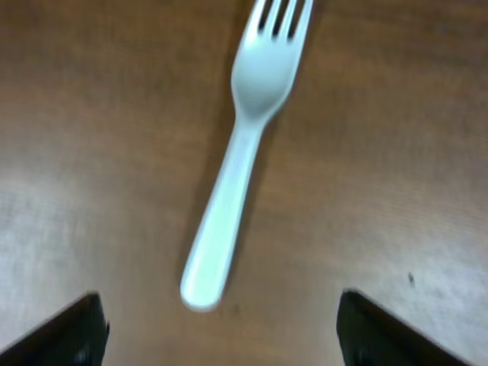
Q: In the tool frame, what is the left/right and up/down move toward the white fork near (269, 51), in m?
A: 0.019m right; 0.062m up
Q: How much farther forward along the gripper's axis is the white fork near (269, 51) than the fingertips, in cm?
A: 7.6cm
